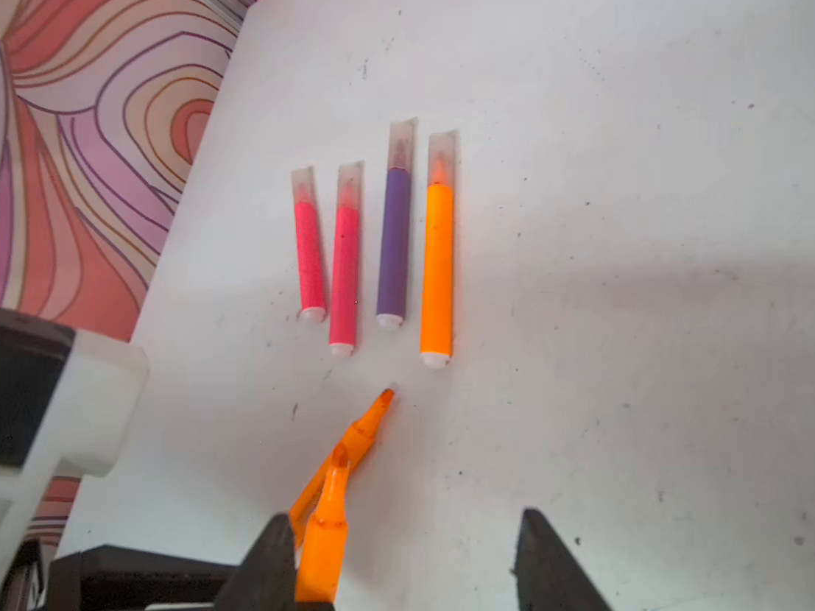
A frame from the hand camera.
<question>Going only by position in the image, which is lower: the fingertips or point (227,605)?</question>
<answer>Point (227,605) is lower in the image.</answer>
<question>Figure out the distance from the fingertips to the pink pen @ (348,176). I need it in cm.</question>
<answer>I estimate 28.3 cm.</answer>
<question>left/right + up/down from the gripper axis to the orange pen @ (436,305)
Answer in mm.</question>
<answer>Move the gripper 24 mm right and 49 mm down.</answer>
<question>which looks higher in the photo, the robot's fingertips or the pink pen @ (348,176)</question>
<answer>In the photo, the pink pen @ (348,176) appears higher than the robot's fingertips.</answer>
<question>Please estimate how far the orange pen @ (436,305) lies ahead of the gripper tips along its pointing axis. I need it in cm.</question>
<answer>15.7 cm along the approach axis.</answer>
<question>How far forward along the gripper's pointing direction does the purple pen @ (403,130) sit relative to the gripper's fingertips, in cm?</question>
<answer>Approximately 27.2 cm.</answer>
